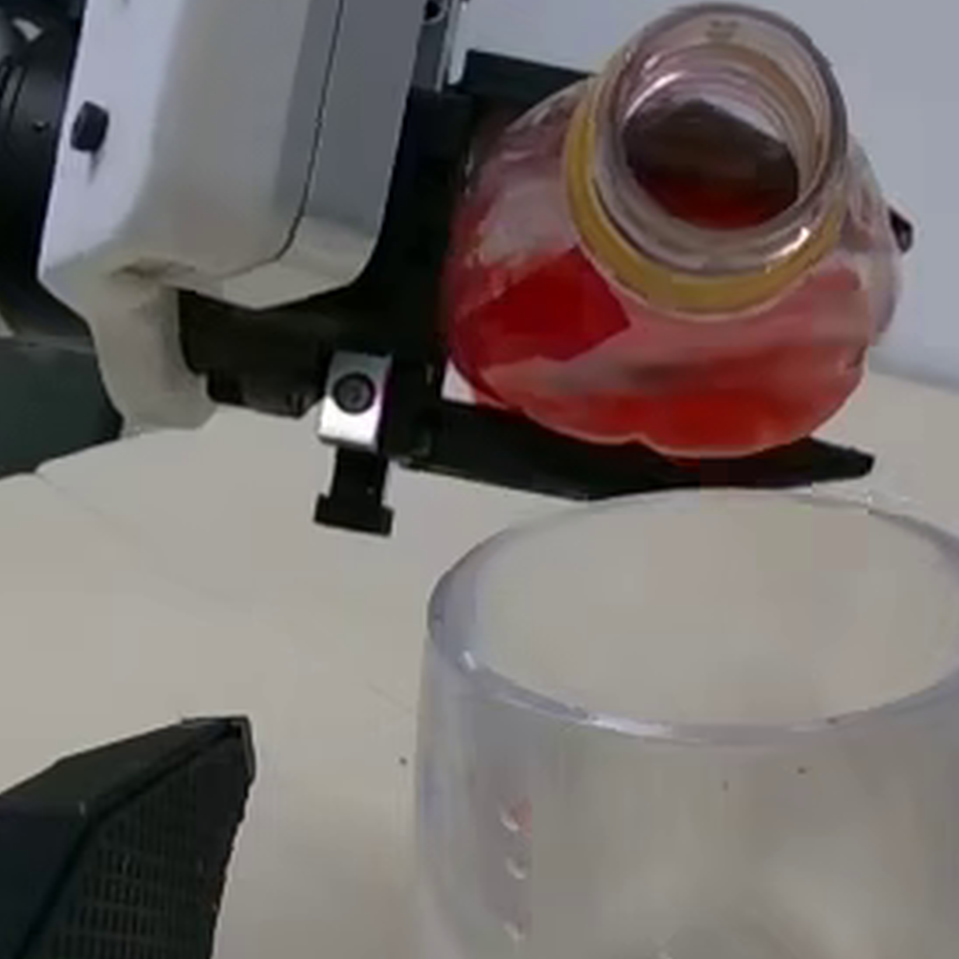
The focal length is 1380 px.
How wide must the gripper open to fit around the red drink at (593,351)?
About 0.055 meters.
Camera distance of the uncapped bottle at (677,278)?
About 0.151 meters.
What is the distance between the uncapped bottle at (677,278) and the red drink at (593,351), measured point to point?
About 0.016 meters.
